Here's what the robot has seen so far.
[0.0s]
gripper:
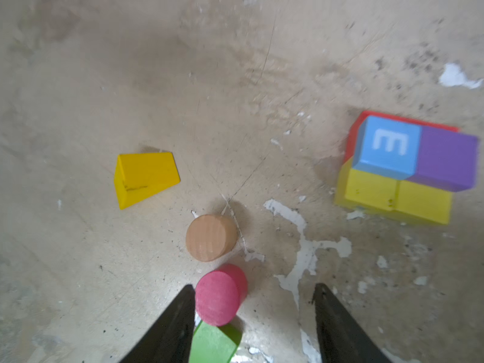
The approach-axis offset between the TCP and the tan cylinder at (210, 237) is 4.5 centimeters.
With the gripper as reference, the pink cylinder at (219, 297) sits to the left.
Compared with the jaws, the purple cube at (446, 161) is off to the right.
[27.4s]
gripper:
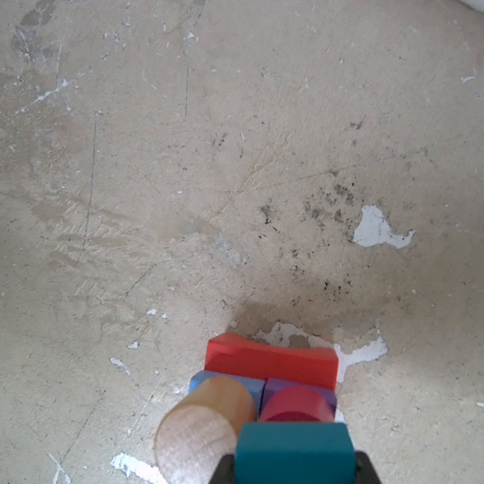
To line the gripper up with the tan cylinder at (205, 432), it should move 2.5 centimeters to the left and 0.0 centimeters up.
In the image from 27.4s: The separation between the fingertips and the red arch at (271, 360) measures 5.9 centimeters.
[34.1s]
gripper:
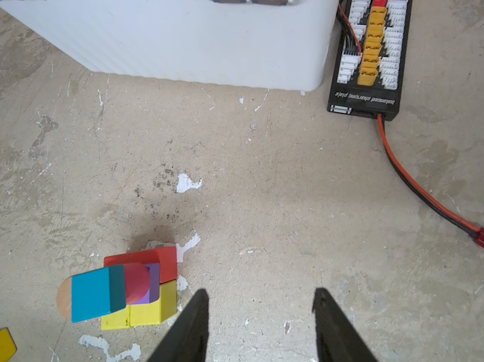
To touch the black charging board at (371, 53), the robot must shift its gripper 11.7 centimeters to the right, 7.5 centimeters up and 20.4 centimeters forward.
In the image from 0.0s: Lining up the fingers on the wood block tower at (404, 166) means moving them 8.8 centimeters to the right and 4.1 centimeters up.
